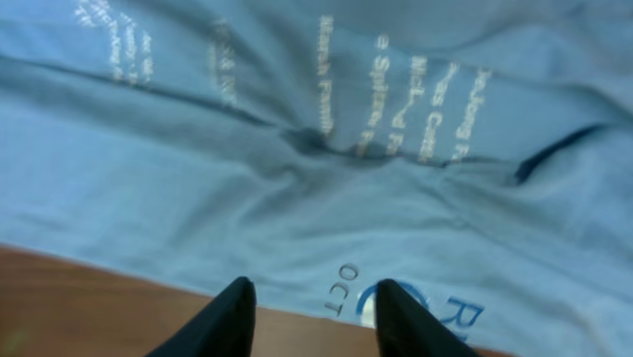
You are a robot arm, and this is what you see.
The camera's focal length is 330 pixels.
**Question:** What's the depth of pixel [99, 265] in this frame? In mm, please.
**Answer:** 259 millimetres

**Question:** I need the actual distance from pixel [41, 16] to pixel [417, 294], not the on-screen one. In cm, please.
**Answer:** 30.7 centimetres

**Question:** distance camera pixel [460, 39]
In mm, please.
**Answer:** 173 millimetres

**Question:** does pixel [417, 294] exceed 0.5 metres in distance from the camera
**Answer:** no

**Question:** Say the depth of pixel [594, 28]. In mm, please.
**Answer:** 168 millimetres

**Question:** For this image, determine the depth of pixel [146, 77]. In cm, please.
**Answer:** 18.8 centimetres

